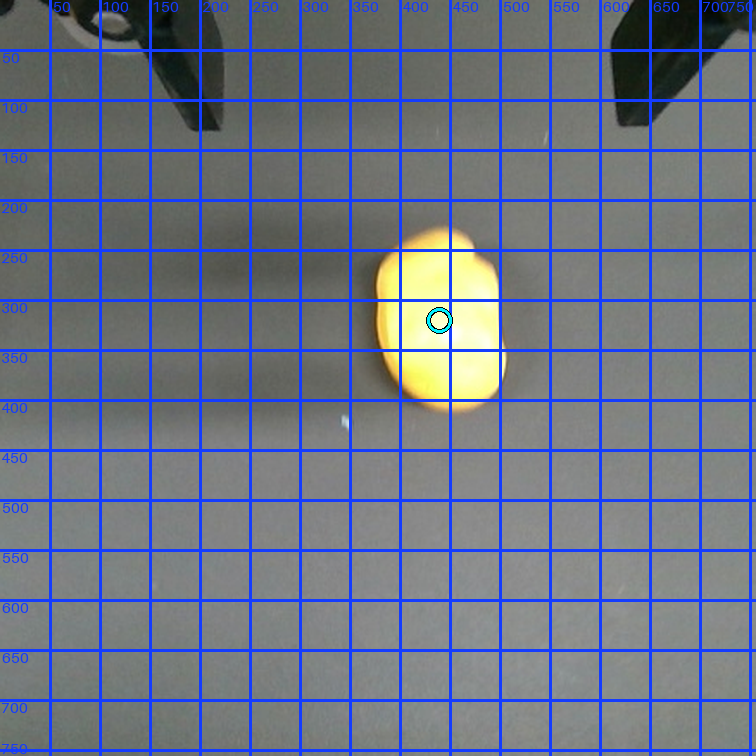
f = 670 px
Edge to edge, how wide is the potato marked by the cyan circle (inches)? Around 2.5 inches, I'd say.
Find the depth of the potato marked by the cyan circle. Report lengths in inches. Roughly 13.1 inches from the viewpoint.
